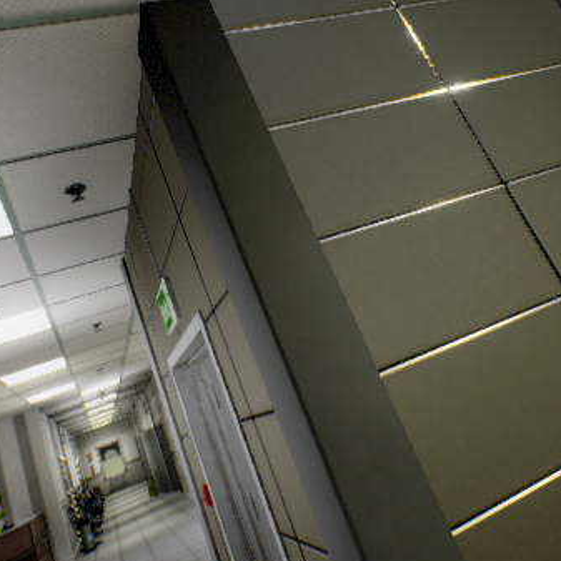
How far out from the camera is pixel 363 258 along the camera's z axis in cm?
202

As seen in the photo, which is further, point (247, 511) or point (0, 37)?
point (247, 511)

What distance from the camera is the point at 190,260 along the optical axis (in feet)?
8.67

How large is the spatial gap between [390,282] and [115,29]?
5.07 ft

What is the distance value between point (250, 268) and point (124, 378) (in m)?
12.5

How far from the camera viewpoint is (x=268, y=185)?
1.96 m

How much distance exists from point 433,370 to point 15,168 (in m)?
2.37

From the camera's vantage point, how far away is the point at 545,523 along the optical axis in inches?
75.5

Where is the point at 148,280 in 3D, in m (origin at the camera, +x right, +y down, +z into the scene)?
(-1.01, -0.02, 3.98)

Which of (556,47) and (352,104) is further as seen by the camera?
(556,47)

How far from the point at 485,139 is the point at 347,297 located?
3.44 feet

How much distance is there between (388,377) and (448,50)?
1.60m

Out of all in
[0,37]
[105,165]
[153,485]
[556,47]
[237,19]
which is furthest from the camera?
[153,485]

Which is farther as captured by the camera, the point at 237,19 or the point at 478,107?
the point at 478,107

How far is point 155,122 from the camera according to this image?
2492mm

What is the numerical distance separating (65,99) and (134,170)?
929 millimetres

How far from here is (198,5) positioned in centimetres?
212

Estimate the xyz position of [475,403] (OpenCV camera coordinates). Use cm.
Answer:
(66, 40, 197)

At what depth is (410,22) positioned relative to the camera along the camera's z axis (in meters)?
2.49

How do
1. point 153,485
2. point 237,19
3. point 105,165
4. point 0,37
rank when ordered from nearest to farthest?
1. point 0,37
2. point 237,19
3. point 105,165
4. point 153,485

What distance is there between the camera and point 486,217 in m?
2.25

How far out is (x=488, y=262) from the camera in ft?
7.15

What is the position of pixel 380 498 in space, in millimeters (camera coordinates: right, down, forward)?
(289, 642, 1746)
